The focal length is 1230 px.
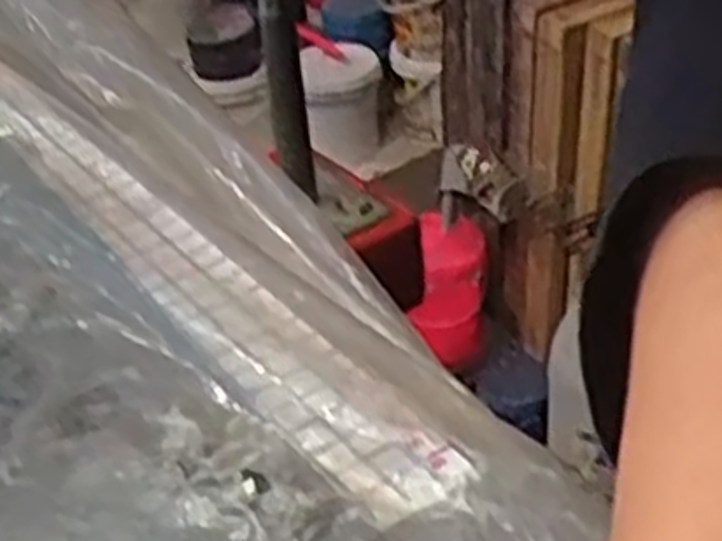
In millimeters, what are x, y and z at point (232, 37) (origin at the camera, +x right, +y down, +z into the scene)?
(-175, -317, 1705)

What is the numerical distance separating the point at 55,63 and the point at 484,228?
93.2cm

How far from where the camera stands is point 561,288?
1.389 metres

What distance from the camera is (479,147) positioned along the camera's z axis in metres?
1.377

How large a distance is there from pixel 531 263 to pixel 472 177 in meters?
0.117

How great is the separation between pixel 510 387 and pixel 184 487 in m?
1.212

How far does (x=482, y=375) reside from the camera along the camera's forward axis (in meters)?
1.475

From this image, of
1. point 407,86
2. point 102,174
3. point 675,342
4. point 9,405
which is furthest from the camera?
point 407,86

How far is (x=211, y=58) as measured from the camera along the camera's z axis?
5.220ft

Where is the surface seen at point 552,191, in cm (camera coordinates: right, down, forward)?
(20.6, -8.5, 131.6)

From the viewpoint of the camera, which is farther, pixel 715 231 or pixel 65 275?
pixel 65 275

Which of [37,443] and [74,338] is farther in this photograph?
[74,338]

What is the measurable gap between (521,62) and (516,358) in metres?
0.365

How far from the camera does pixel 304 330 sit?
0.347 m

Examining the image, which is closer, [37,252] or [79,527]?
[79,527]

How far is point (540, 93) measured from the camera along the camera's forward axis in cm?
128.8

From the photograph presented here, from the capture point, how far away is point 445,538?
280mm

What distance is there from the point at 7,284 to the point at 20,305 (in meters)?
0.010

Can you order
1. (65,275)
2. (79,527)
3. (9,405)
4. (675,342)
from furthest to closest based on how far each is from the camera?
1. (65,275)
2. (9,405)
3. (79,527)
4. (675,342)

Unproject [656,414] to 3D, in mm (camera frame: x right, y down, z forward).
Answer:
(53, 26, 220)

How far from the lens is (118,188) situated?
0.421m

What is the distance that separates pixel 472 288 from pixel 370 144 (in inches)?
12.31

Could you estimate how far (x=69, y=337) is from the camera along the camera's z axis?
0.357 meters
